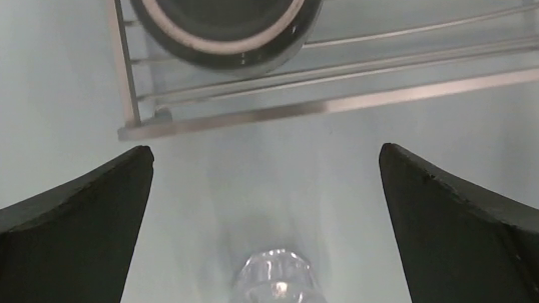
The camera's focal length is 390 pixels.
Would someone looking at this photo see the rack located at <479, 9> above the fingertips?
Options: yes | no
yes
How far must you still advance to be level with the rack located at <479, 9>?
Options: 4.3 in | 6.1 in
6.1 in
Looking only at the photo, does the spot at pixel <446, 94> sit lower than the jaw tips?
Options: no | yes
no
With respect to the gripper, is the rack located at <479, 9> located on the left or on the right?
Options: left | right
right
